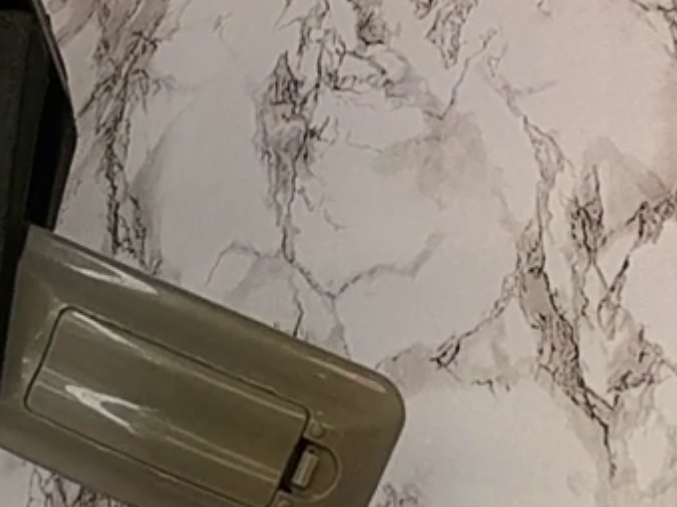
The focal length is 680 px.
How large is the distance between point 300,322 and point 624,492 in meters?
0.15

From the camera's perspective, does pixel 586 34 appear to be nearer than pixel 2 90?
No

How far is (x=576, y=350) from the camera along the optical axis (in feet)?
0.80

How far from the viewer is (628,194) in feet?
0.86

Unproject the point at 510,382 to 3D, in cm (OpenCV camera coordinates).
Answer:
(6.6, 4.8, 24.8)

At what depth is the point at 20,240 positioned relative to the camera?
0.13 meters

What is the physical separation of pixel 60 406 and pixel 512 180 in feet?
0.71

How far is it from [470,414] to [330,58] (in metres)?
0.21

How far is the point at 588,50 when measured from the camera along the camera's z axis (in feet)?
0.99

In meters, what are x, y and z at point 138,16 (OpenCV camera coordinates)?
(-0.139, -0.174, 0.454)

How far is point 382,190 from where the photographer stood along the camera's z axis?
30.8cm

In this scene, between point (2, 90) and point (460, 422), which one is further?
point (460, 422)

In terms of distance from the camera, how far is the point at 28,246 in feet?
0.44

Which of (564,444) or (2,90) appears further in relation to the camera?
(564,444)

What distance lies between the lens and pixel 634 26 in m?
0.30

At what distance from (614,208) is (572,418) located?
8.7cm

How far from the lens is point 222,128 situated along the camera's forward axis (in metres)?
0.37
